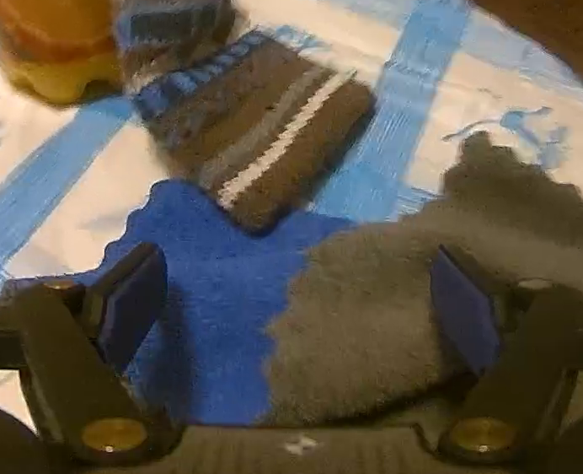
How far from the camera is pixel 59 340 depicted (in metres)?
0.09

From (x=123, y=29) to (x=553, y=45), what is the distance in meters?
0.21

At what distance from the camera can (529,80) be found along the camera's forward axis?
283 mm

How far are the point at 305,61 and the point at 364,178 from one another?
0.205ft

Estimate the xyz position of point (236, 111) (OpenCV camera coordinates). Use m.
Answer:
(-0.022, -0.049, 0.243)

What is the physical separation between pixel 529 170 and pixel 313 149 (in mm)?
88

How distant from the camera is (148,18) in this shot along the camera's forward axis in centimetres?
21.3

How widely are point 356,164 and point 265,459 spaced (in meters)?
0.20

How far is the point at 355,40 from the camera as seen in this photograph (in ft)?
0.96

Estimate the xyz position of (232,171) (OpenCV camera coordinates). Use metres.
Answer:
(-0.022, -0.024, 0.230)

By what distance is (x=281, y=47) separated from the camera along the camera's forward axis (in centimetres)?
27.8

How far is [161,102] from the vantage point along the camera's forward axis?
220 millimetres

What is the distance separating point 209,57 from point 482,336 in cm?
17.6

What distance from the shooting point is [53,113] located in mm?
271

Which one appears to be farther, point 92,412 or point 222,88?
point 222,88

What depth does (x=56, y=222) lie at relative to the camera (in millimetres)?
241

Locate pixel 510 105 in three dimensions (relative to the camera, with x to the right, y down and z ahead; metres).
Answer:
(0.102, -0.058, 0.274)

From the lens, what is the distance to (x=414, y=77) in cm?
28.2

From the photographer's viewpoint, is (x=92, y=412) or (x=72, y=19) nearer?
(x=92, y=412)
